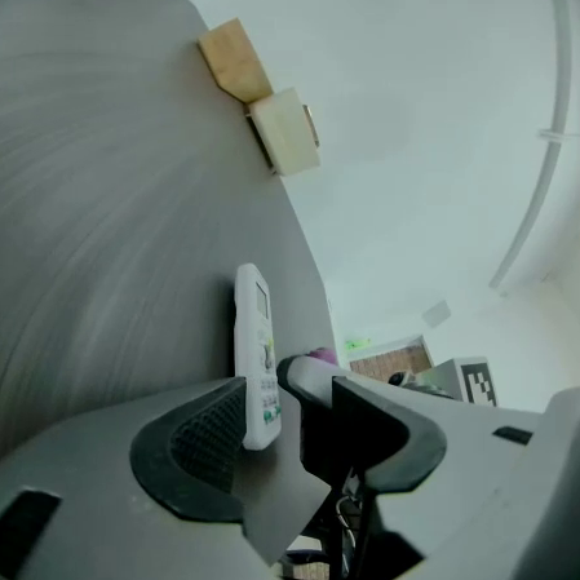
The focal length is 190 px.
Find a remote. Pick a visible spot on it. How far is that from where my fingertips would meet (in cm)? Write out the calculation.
Where the fingertips would meet: at (298, 374), depth ≈ 11.0 cm
Remote: at (253, 344), depth ≈ 12.9 cm
Forward = object depth - fingertip depth = 12.9 - 11.0 = 1.9 cm
Right of the fingertips ≈ -2.9 cm
Down from the fingertips ≈ -1.2 cm
Total distance = sqrt(forward^2 + right^2 + down^2) = sqrt(1.9^2 + (-2.9)^2 + (-1.2)^2) = 3.7 cm
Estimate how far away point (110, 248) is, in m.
0.066
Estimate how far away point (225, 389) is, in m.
0.077
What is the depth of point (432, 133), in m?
0.455
